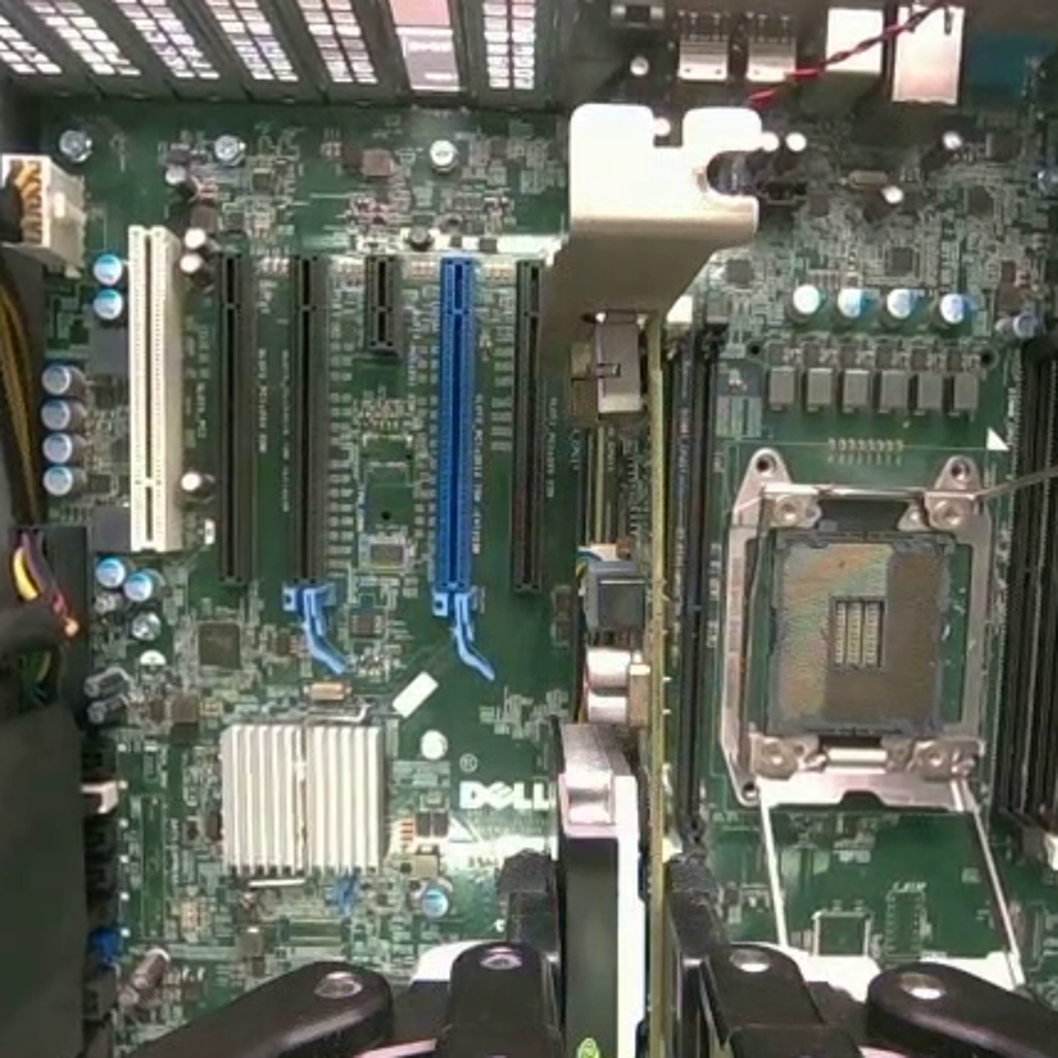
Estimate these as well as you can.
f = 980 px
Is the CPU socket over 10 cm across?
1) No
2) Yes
1) No
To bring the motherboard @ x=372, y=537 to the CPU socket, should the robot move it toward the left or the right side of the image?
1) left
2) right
2) right
